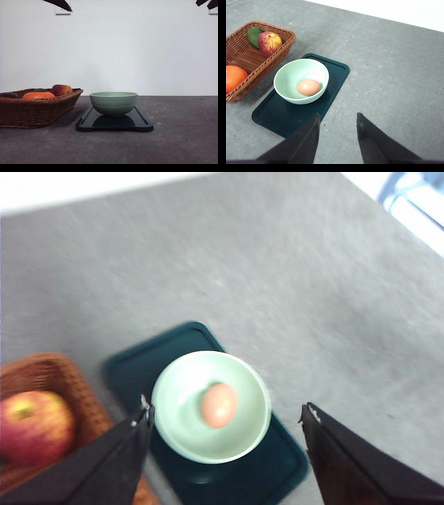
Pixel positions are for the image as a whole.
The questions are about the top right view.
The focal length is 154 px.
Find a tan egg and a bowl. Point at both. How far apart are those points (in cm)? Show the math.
Tan egg: at (308, 87), depth ≈ 38.6 cm
Bowl: at (291, 76), depth ≈ 42.4 cm
Gap across the image ≈ 6.1 cm
Depth gap = 42.4 − 38.6 = 3.8 cm
Distance = √(gap across the image² + depth gap²) = √(6.1² + 3.8²) = 7.2 cm
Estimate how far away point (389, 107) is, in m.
0.400
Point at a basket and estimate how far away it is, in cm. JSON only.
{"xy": [249, 58], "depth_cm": 50.7}
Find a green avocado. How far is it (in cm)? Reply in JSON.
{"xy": [254, 34], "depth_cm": 49.3}
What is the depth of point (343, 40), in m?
0.571
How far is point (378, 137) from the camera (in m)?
0.086
